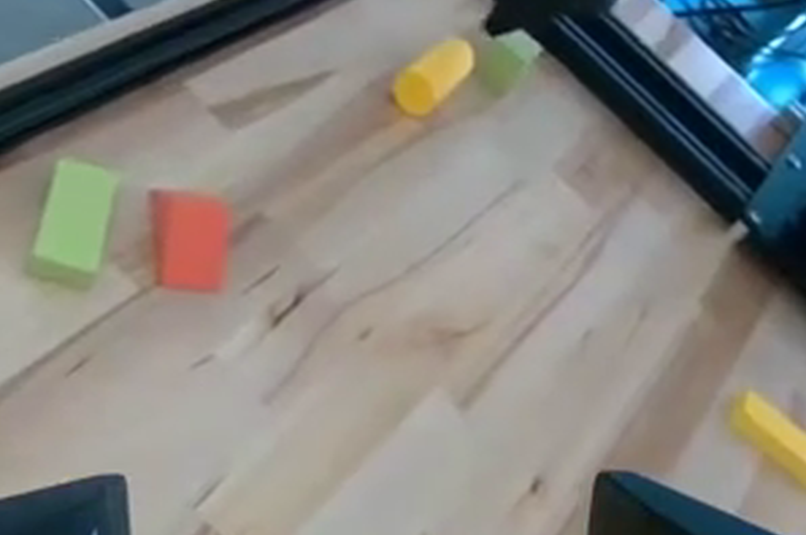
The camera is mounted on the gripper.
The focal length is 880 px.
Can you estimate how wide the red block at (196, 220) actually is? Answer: 36 mm
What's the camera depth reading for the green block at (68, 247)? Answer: 395 mm
